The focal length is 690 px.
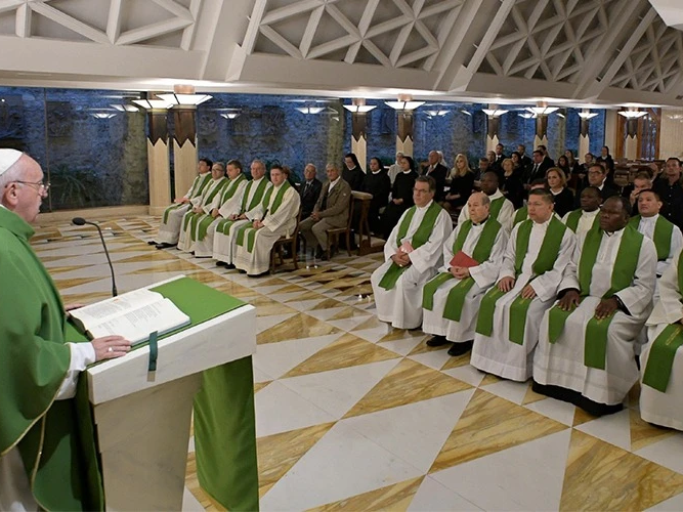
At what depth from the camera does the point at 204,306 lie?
2.57m

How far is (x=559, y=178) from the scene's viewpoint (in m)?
8.10

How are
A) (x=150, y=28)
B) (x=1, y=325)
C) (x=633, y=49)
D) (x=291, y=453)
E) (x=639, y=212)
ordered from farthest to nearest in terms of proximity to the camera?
1. (x=633, y=49)
2. (x=150, y=28)
3. (x=639, y=212)
4. (x=291, y=453)
5. (x=1, y=325)

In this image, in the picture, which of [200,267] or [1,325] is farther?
[200,267]

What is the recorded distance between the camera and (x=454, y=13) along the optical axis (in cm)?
1219

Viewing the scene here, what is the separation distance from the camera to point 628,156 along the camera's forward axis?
22.2 metres

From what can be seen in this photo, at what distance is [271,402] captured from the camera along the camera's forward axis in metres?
4.83

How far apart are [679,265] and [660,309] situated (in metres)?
0.31

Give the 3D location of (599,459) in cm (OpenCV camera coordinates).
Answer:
(148, 117, 395)

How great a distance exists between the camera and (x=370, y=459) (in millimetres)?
3993

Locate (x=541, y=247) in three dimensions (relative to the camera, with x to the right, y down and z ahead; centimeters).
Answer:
(156, -7, 539)

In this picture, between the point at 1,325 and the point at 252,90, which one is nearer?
the point at 1,325

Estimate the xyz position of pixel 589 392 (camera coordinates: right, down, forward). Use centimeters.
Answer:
(165, 91, 458)

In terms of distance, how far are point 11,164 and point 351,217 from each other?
798 centimetres

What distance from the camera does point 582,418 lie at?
4504 mm

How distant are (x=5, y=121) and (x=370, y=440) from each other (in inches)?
500

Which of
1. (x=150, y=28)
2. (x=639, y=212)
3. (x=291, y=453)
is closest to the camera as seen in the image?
(x=291, y=453)

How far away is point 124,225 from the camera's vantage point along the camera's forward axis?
45.4ft

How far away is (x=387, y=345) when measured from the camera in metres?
6.02

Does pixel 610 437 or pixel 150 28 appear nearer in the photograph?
pixel 610 437

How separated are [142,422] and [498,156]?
1364cm

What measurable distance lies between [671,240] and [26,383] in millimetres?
5085

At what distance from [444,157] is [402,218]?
14.2 meters
